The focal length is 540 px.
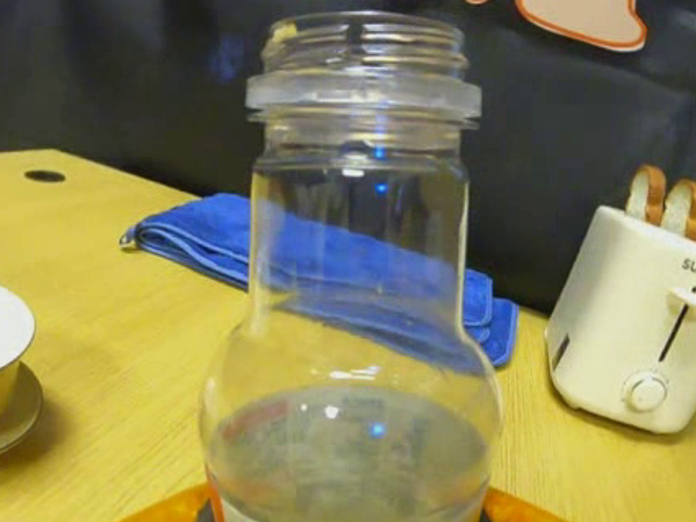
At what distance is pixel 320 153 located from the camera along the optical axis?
0.282 ft

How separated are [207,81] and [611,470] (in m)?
0.644

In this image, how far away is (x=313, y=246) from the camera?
0.089m

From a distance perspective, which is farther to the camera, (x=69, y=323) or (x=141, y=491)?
(x=69, y=323)

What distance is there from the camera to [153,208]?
599 millimetres

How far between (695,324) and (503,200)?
0.293 metres

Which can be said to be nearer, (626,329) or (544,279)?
(626,329)

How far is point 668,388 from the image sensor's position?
0.315m

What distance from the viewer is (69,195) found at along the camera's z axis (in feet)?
1.912

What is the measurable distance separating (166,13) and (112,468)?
2.137 feet

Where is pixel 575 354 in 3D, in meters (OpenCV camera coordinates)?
(0.169, 0.079, 0.358)

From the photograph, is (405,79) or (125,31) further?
(125,31)

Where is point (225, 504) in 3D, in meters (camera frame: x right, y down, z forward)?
(-0.025, 0.056, 0.093)

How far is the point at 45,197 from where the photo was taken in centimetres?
54.7

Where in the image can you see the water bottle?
(349,380)

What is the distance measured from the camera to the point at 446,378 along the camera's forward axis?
0.093m

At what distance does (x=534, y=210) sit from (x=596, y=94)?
0.165 m

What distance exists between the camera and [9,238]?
0.409 meters
